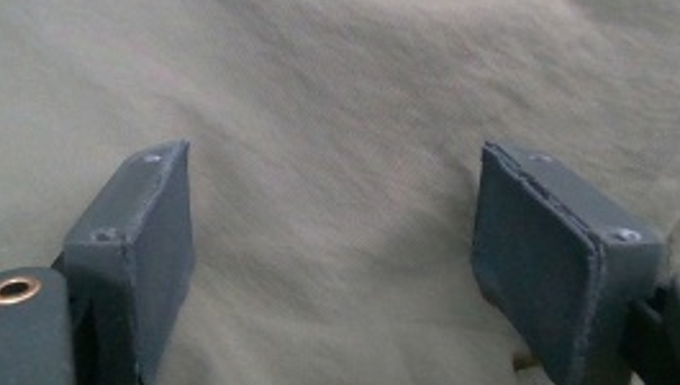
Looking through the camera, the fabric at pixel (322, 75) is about 5 inches away.
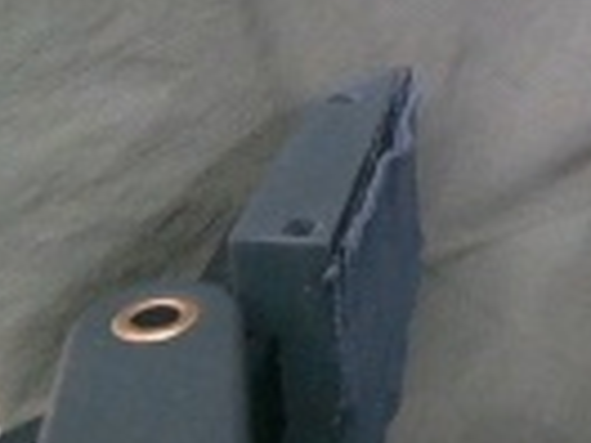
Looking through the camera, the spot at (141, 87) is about 5 inches away.
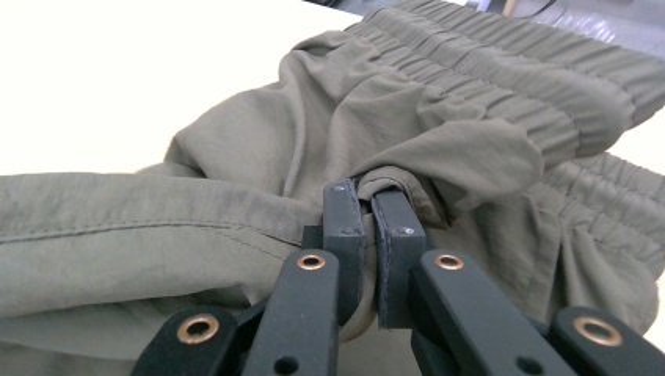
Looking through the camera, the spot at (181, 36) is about 11 inches away.
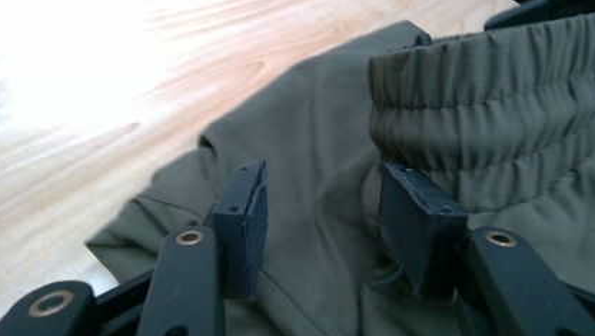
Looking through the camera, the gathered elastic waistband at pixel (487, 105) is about 4 inches away.
